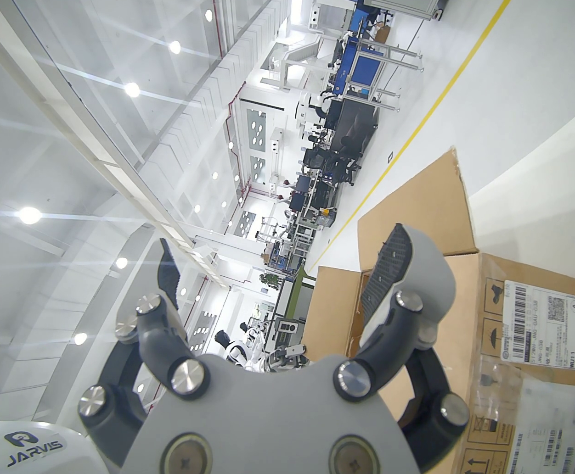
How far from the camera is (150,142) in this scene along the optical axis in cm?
417.8

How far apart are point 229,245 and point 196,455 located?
7084 millimetres

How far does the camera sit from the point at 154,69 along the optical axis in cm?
342.8

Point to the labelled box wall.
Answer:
[500,314]

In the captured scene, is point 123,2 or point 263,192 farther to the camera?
point 263,192

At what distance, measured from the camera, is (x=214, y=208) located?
6.917 metres

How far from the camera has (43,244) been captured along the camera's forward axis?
3323 millimetres

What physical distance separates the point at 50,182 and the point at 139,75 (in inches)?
89.96

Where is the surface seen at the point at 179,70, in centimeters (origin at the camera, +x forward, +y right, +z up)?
(387.1, -207.8, 319.9)

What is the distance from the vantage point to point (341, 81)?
310.8 centimetres

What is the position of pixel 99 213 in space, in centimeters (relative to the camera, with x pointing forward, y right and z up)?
(397.1, -362.2, 44.0)

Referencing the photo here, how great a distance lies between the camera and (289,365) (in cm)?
56.0

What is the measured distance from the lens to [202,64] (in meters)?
4.249

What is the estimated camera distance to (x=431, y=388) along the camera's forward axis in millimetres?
70

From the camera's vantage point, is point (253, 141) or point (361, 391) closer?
point (361, 391)

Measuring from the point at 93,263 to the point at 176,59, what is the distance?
13.753 ft

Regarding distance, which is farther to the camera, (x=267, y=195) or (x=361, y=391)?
(x=267, y=195)

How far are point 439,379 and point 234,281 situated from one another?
756.6cm
